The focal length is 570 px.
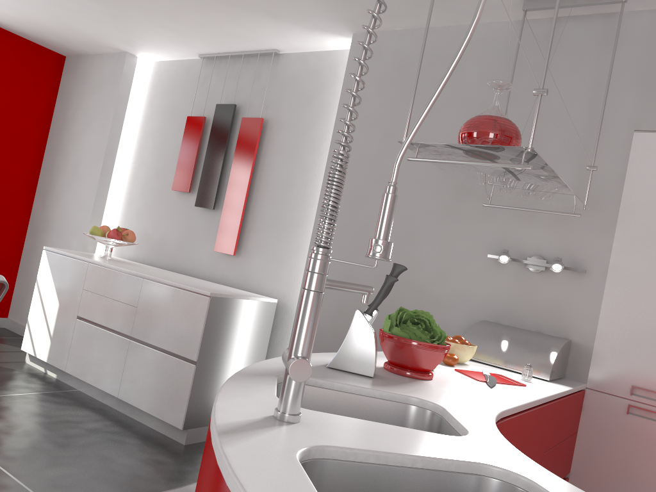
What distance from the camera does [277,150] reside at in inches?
157

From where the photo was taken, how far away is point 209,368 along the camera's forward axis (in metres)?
3.30

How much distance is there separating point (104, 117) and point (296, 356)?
449cm

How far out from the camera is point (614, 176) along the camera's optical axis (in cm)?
257

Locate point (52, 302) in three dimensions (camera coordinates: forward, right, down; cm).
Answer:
(408, -197, 40)

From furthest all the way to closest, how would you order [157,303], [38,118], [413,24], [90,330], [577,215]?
[38,118], [90,330], [157,303], [413,24], [577,215]

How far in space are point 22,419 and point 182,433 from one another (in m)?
0.86

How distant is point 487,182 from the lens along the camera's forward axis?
7.56 feet

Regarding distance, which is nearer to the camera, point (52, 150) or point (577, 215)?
point (577, 215)

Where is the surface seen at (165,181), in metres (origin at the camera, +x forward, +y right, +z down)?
(4.63, -1.32, -0.52)

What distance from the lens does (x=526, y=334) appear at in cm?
254

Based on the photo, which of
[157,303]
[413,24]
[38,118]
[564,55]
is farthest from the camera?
[38,118]

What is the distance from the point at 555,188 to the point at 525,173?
0.68 feet

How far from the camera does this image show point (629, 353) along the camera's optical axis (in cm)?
244

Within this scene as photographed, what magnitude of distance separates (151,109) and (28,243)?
175 centimetres

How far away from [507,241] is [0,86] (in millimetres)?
4510

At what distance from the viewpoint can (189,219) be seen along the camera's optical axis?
440 centimetres

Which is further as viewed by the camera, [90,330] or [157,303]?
[90,330]

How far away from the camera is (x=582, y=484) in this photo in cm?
247

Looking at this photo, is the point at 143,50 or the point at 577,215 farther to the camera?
the point at 143,50

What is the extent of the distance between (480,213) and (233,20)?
206 centimetres

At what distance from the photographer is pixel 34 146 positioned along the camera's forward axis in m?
5.25

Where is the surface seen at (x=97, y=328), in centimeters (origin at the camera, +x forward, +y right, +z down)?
(374, -152, 54)
